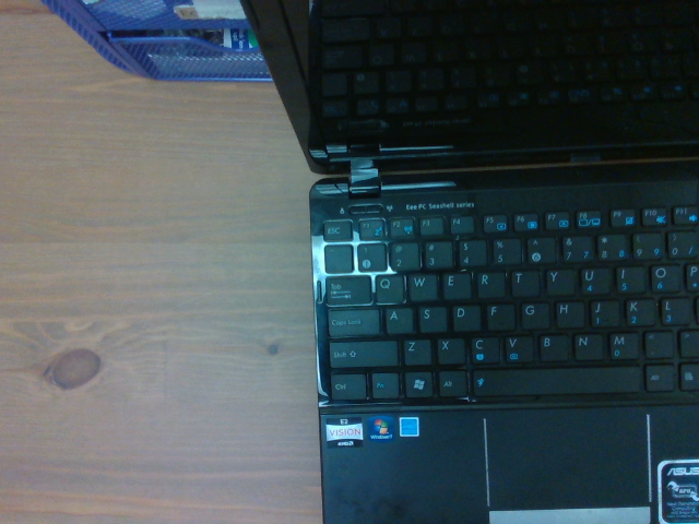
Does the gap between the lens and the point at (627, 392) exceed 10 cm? yes
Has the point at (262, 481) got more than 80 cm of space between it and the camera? no
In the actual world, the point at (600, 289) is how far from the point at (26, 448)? 32.9 cm
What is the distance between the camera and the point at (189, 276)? 38.4 cm
